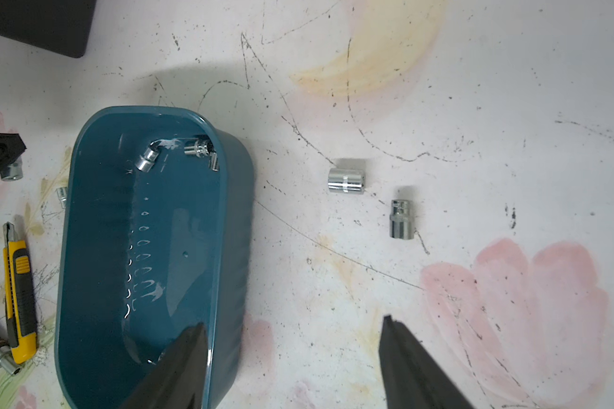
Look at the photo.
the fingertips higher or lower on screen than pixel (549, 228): lower
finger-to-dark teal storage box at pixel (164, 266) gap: 258 millimeters
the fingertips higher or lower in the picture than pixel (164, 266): lower
